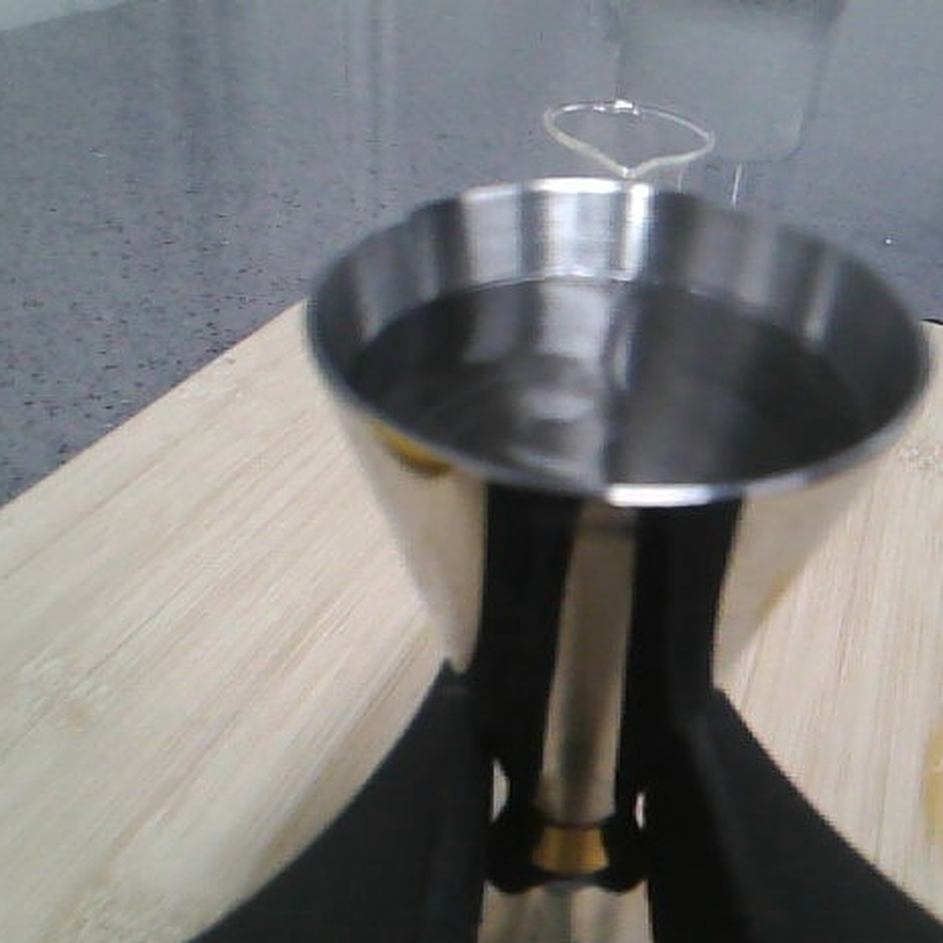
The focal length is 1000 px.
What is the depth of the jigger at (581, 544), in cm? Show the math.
Actual size ≈ 7.4 cm
Edges: (581, 179), (581, 887)
Apparent size = 887 - 179 = 708 px
Distance = focal length * actual size / apparent size = 1000 * 7.4 / 708 = 10.5 cm
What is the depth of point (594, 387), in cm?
10.7
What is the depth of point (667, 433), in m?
0.10
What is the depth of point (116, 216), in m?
0.39
